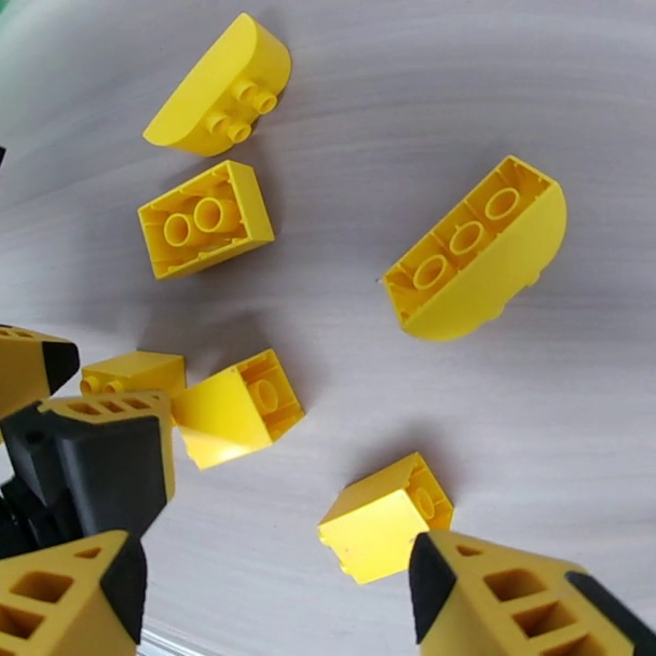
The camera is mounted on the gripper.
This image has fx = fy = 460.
Input: If a text caption were centered exactly between the yellow lego near (490, 249) and the yellow block near (238, 411), on which side of the caption would the yellow lego near (490, 249) be: right or left?
Output: right
Input: Suppose the robot is aiming for the yellow lego near (490, 249) but is positioned above the yellow block near (238, 411) by mistake. To fix this, should it move right or left?
Output: right
Input: If you spun the picture half a turn, which of the yellow block near (238, 411) or the yellow lego near (490, 249) would sit higher in the frame?
Output: the yellow block
